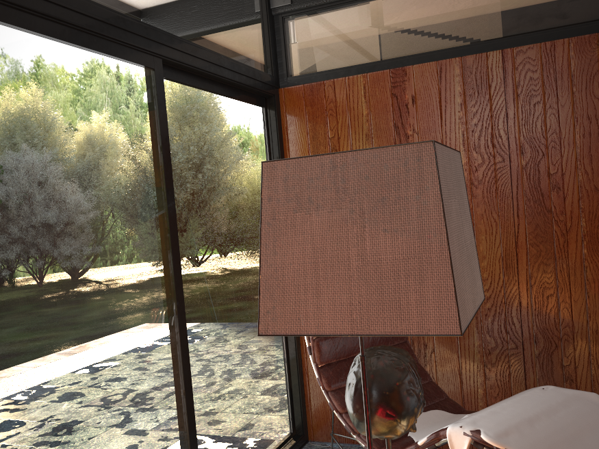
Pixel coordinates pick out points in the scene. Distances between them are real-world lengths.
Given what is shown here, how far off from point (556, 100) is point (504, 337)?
115 centimetres

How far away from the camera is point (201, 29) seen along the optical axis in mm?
2663

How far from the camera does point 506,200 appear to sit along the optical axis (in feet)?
9.60

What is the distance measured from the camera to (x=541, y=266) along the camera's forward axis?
9.46 ft

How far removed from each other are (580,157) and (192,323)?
189 centimetres

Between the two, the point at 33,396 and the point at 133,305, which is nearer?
the point at 33,396

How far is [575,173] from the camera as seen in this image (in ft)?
9.21

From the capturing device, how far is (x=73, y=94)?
75.0 inches

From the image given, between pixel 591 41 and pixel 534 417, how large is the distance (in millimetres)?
1727

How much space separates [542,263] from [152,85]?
1.93 metres

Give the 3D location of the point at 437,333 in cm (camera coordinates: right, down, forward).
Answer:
(19, 15, 85)

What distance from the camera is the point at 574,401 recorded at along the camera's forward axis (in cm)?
215

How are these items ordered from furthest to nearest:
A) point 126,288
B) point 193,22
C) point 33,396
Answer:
point 193,22, point 126,288, point 33,396

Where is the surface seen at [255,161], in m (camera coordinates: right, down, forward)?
(-0.23, -0.32, 3.15)

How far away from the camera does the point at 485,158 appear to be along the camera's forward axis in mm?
2954

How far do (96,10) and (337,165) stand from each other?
4.75ft

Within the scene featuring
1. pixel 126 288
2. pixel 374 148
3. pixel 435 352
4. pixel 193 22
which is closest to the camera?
pixel 374 148

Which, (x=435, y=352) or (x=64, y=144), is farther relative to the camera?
(x=435, y=352)

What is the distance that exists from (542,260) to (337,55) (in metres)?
1.48

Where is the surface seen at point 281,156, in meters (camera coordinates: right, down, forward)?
(-0.10, -0.37, 3.32)

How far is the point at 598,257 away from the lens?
9.15 feet

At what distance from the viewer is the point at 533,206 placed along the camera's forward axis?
9.46 feet

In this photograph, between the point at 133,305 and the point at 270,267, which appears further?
the point at 133,305
